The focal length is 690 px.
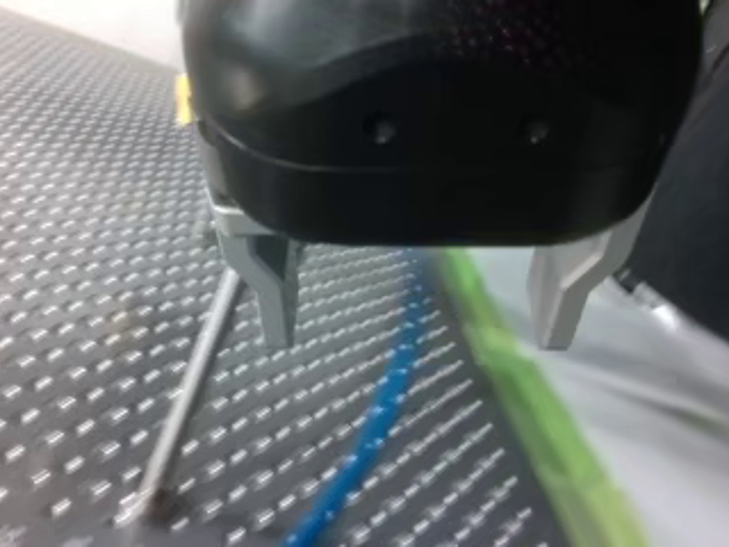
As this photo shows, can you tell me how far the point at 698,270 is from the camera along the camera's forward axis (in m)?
0.790

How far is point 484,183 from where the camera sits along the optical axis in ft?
0.281

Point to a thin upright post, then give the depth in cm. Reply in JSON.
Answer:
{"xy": [187, 386], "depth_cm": 22.5}

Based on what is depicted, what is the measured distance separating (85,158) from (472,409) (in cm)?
30.9

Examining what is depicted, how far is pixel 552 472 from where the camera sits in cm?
36.3

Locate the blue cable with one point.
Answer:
(377,420)

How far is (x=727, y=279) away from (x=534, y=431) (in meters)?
0.480

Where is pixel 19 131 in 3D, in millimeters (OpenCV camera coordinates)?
(-234, -96, 475)

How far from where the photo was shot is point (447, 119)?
0.079m

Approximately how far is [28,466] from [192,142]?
40.3cm

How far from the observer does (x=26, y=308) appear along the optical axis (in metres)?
0.310

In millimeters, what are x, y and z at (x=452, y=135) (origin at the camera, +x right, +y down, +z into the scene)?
(10, -16, 80)

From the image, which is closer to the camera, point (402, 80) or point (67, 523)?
point (402, 80)

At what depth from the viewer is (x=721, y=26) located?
3.859ft

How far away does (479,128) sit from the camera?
0.262ft

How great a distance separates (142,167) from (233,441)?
0.281 metres

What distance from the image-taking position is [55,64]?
63.4 centimetres

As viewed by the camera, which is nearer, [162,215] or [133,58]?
[162,215]

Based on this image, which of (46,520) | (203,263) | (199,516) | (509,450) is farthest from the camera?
(203,263)
